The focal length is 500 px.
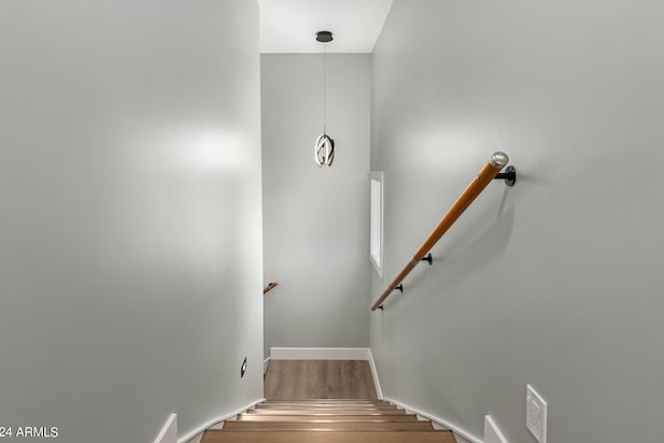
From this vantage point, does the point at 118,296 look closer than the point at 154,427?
Yes

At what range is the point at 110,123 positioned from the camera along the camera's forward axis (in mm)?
1172

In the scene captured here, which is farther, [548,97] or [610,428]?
[548,97]

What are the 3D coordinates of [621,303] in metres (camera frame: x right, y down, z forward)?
(0.52, 0.15, 0.91)

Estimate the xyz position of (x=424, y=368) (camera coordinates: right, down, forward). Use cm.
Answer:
(48, 77, 262)

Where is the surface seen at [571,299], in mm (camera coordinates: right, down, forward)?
(518, 168, 1088)

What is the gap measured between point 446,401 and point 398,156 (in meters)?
1.84

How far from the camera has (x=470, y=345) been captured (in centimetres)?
182

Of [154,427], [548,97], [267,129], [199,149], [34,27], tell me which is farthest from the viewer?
[267,129]

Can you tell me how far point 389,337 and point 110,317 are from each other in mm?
3034

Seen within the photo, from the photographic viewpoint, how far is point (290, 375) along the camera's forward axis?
5.39m

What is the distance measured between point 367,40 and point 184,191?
3632mm

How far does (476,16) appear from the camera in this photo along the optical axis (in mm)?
1742

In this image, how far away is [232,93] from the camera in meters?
2.70

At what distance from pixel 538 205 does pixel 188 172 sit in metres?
1.22

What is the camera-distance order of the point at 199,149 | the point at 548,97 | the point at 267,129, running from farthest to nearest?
the point at 267,129 → the point at 199,149 → the point at 548,97

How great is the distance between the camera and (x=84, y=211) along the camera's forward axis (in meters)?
1.06

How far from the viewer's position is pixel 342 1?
152 inches

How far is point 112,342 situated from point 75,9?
754 millimetres

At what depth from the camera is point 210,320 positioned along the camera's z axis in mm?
2230

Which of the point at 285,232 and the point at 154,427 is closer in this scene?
the point at 154,427

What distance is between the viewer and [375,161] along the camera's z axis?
508 cm

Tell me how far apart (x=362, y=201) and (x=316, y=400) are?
2.25m
